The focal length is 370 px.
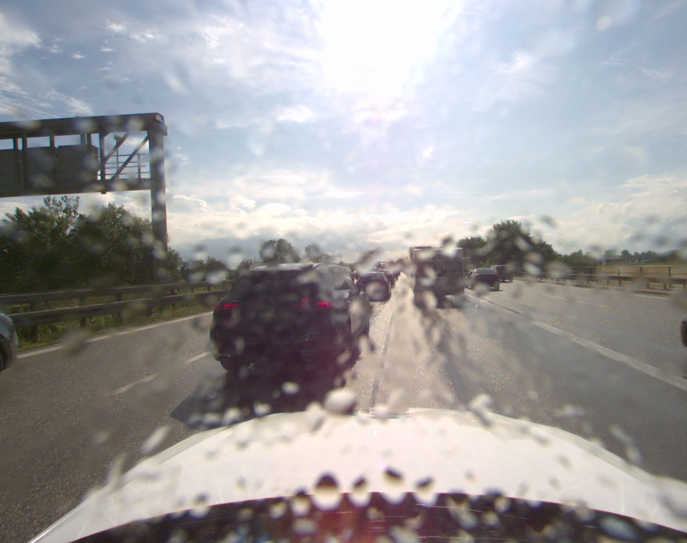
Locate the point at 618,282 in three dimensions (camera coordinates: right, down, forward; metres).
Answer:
(18.31, 0.70, 23.13)

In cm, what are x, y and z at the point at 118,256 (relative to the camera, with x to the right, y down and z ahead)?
(-2622, -182, 4646)

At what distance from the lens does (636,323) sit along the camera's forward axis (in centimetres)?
848

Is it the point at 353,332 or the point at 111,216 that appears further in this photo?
the point at 111,216

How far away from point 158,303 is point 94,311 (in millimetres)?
2610

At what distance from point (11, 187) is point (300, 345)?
1786 cm

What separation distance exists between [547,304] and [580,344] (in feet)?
26.2

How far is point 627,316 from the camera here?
979 centimetres

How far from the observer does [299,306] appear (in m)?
4.82

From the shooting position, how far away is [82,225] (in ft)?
134

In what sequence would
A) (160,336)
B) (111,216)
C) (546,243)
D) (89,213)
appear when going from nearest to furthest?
(160,336)
(89,213)
(111,216)
(546,243)

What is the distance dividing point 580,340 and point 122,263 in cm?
5049

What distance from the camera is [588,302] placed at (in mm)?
13685

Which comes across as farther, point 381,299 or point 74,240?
point 74,240

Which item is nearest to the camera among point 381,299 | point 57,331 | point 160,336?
point 160,336

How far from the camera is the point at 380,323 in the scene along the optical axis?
10461 millimetres

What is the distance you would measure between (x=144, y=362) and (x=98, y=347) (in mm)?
2690

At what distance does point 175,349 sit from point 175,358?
1.13 metres

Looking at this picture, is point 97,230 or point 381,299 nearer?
point 381,299

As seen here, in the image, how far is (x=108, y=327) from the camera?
11.9 meters

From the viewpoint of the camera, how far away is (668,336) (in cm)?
682

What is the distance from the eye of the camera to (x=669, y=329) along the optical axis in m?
7.58

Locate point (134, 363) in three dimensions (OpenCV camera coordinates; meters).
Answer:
(-3.50, 1.55, 6.68)
